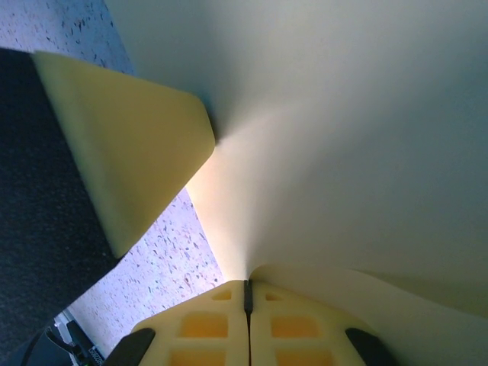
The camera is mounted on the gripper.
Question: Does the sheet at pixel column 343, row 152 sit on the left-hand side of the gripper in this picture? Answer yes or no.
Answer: No

